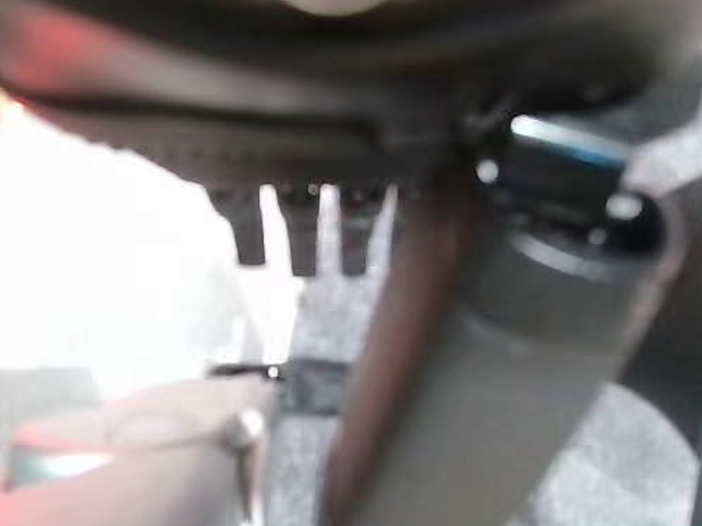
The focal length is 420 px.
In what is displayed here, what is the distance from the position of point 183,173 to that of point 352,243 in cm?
10.2

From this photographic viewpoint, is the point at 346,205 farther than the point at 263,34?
Yes

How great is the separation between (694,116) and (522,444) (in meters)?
0.050

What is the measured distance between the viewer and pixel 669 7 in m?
0.046

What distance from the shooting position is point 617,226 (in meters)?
0.059

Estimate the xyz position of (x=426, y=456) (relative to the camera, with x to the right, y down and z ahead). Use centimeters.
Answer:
(1.1, 2.9, 6.1)

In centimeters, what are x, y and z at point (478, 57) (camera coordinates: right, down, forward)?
(1.3, -2.1, 4.7)

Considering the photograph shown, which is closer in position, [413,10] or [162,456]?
[413,10]

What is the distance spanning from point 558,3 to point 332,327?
0.472 m

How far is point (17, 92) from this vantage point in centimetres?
5.4

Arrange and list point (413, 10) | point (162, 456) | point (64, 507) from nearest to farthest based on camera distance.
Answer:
point (413, 10)
point (64, 507)
point (162, 456)

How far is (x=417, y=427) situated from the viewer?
5.9 cm

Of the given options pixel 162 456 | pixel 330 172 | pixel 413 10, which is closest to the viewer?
pixel 413 10

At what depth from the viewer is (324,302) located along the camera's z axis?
51.0 cm

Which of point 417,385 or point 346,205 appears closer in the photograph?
point 417,385

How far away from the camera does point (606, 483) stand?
51.3 centimetres

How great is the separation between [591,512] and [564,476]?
5.4 cm

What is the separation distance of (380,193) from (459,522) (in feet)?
0.244

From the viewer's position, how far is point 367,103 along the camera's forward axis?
5.1 centimetres

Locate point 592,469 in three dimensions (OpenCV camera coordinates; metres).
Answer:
(0.301, 0.258, 0.514)

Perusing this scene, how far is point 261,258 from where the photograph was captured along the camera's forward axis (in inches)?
6.44

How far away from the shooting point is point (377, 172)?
6.6 centimetres

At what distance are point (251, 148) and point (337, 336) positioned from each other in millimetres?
450
